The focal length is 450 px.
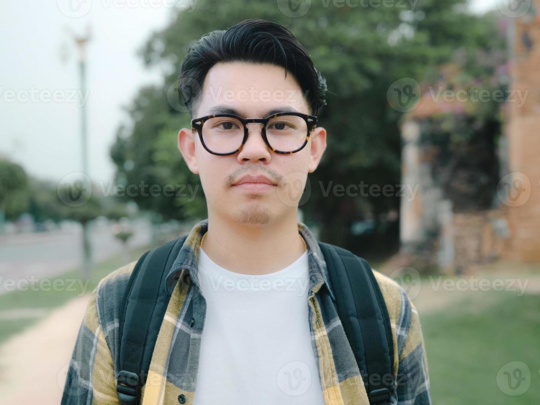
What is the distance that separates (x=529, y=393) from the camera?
4.64 metres

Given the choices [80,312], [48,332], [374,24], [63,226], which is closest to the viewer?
[48,332]

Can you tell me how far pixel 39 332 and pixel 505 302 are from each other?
7704 mm

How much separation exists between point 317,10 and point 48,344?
9.45 metres

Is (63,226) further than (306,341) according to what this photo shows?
Yes

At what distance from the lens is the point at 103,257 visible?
2207cm

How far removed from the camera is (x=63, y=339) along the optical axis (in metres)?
7.23

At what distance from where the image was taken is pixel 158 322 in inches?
64.8

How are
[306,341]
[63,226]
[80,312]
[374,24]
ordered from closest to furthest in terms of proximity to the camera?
1. [306,341]
2. [80,312]
3. [374,24]
4. [63,226]

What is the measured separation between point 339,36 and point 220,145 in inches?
393

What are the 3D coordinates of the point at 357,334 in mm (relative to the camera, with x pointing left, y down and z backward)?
(-327, 495, -1681)

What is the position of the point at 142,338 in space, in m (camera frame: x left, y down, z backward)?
(0.46, 0.49, -1.60)

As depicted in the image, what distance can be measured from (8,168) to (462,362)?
599cm

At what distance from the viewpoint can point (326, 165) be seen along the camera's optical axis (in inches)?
553

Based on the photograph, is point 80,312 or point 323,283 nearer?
point 323,283

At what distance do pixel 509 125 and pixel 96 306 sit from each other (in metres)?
8.81

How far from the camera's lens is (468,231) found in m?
9.16

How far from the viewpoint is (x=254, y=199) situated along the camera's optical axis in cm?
175

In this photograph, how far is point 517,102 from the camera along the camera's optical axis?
8284 mm

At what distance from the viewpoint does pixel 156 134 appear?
58.6ft

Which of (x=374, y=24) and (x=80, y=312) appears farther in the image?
(x=374, y=24)

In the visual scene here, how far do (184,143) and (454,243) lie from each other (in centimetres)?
857

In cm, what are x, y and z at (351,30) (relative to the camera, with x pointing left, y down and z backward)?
(-204, -429, -1120)
